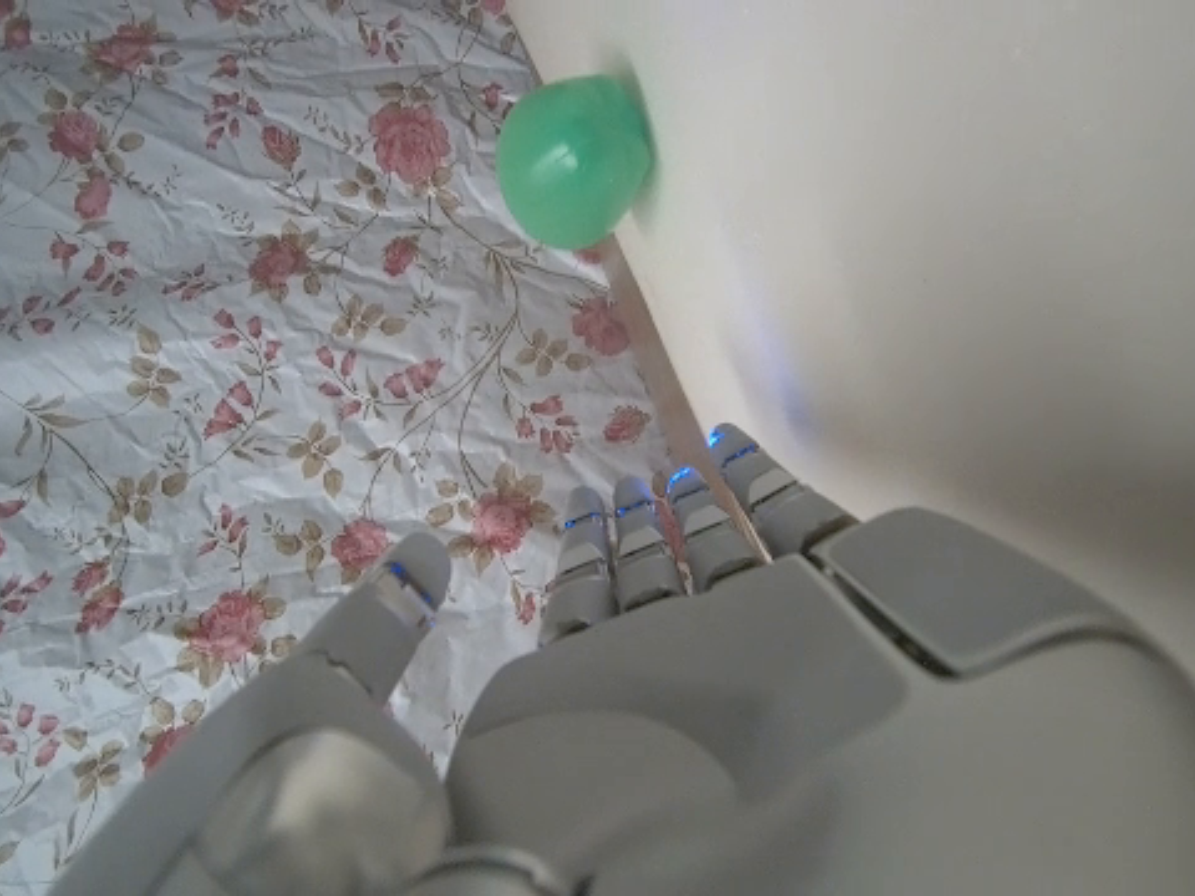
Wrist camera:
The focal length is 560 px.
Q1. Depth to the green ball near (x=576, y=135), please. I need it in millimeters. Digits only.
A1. 238

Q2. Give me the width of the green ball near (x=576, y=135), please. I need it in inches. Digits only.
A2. 2.8

